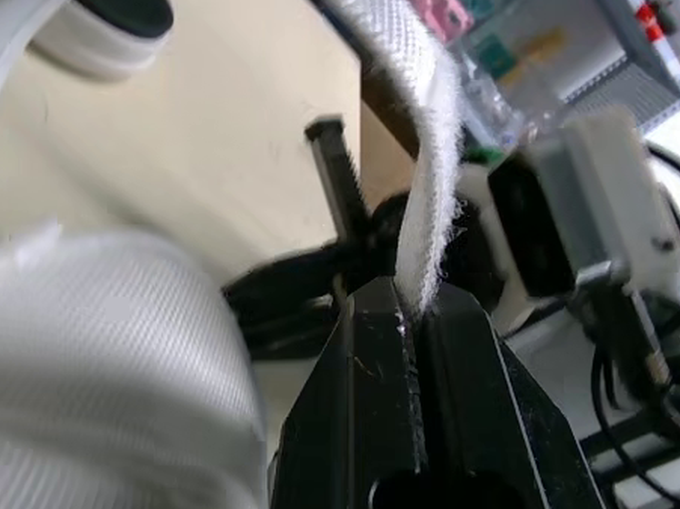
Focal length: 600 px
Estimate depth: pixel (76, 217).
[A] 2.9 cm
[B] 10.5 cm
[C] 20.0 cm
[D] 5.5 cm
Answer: C
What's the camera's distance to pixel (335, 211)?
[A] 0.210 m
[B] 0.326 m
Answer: A
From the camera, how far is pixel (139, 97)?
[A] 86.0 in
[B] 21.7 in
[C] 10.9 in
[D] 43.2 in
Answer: C
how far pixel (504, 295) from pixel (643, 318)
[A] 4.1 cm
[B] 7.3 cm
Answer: A
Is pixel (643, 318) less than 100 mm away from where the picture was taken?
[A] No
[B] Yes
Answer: A
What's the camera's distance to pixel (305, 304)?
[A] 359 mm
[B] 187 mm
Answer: B
